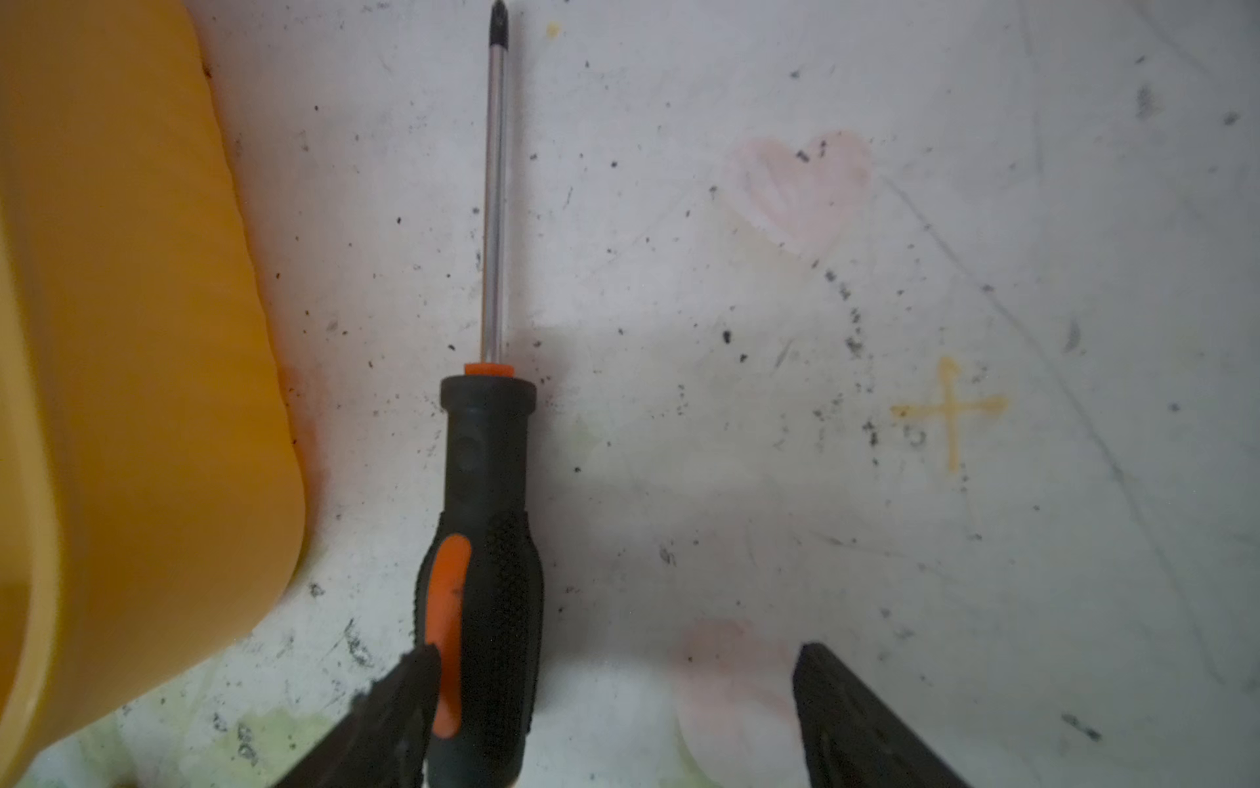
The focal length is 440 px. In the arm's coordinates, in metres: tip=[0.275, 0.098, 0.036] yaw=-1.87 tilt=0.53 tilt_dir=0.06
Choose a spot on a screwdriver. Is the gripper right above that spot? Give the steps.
Screwdriver: pixel (479, 584)
Where the gripper would land: (635, 610)
Offset right in the image ≈ -0.030 m
Offset up in the image ≈ 0.014 m
Image right, in the arm's axes = (cos(yaw), sin(yaw)) = (cos(-1.87), sin(-1.87)) = (-0.295, -0.956)
Image up, in the arm's axes = (-sin(yaw), cos(yaw)) = (0.956, -0.295)
Move = offset right × image right + offset up × image up = -0.030 × (-0.295, -0.956) + 0.014 × (0.956, -0.295) = (0.022, 0.025) m
New position = tip + move = (0.275, 0.098) + (0.022, 0.025) = (0.297, 0.123) m
Distance to move = √(0.022² + 0.025²) = 0.033 m
Lined up (within 0.02 m)? 0.033 ≥ 0.02, so no
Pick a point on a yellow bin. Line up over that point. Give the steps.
Yellow bin: pixel (151, 482)
Where the gripper would land: (635, 610)
Offset right in the image ≈ -0.091 m
Offset up in the image ≈ 0.038 m
Image right, in the arm's axes = (cos(yaw), sin(yaw)) = (cos(-1.87), sin(-1.87)) = (-0.295, -0.956)
Image up, in the arm's axes = (-sin(yaw), cos(yaw)) = (0.956, -0.295)
Move = offset right × image right + offset up × image up = -0.091 × (-0.295, -0.956) + 0.038 × (0.956, -0.295) = (0.063, 0.076) m
New position = tip + move = (0.275, 0.098) + (0.063, 0.076) = (0.338, 0.174) m
Distance to move = √(0.063² + 0.076²) = 0.099 m
Lined up before the move (within 0.02 m)? 0.099 ≥ 0.02, so no
